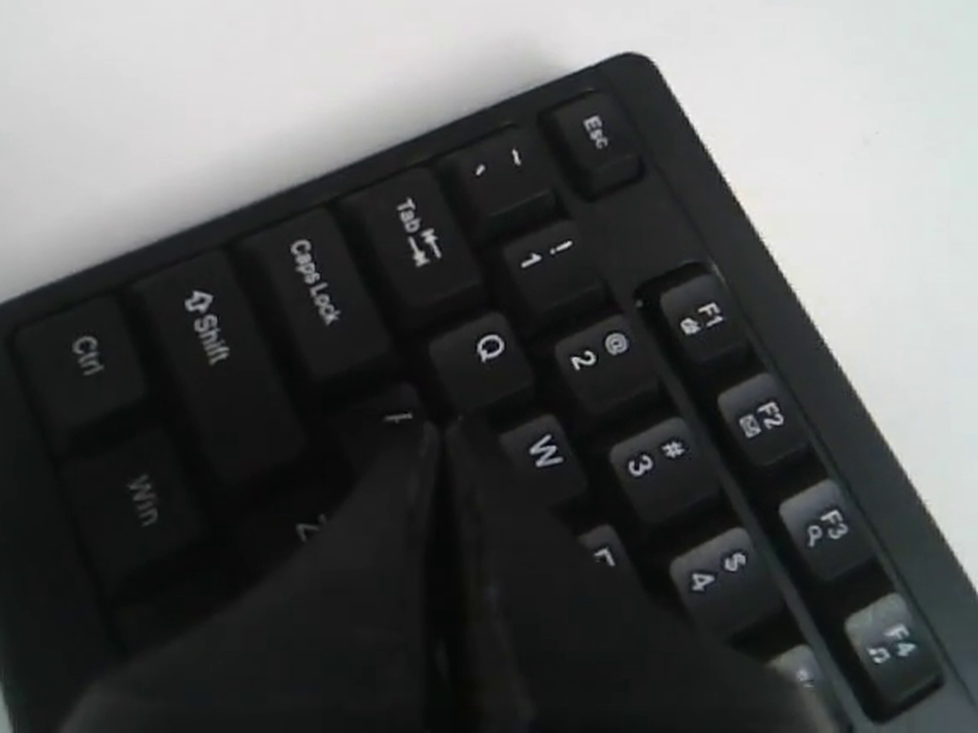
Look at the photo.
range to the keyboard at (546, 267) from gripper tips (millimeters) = 49
